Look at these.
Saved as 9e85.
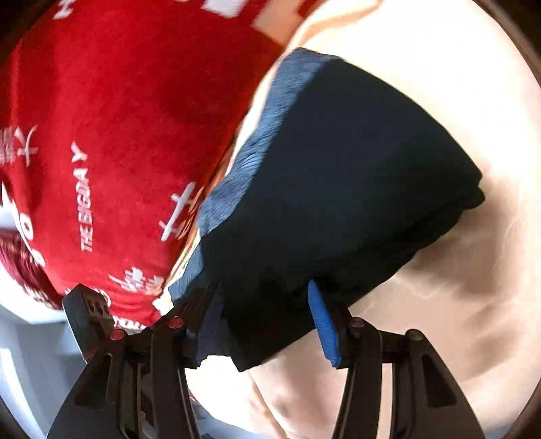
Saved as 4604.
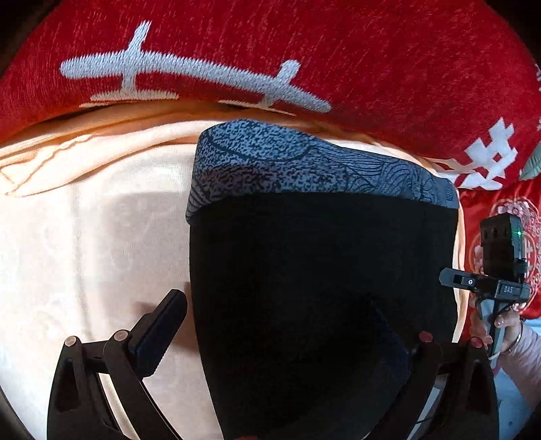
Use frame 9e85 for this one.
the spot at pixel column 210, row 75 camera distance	167 mm
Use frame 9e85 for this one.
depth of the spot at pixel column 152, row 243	368 mm
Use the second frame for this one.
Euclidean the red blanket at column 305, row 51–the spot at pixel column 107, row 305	189 mm
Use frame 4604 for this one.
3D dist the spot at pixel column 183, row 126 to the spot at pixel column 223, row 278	94 mm
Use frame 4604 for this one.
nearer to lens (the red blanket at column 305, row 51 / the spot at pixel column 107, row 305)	the red blanket at column 305, row 51
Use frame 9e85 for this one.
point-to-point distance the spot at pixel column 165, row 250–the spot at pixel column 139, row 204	139 mm
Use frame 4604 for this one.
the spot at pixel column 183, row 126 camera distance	110 mm
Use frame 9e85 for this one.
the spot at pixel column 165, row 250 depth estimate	396 mm
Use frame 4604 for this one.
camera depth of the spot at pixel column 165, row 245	120 mm
